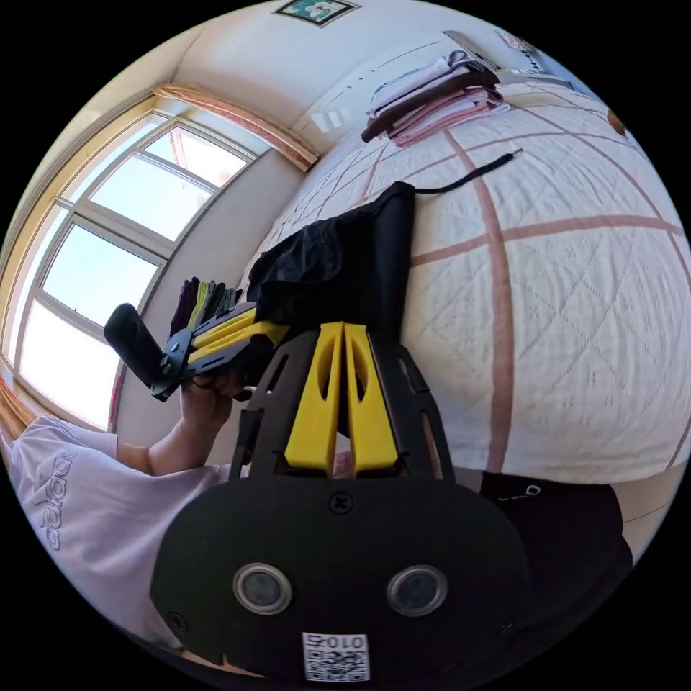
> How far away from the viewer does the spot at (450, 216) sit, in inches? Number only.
5.8
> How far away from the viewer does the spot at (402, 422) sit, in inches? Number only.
2.7
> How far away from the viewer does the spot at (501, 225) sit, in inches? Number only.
4.2
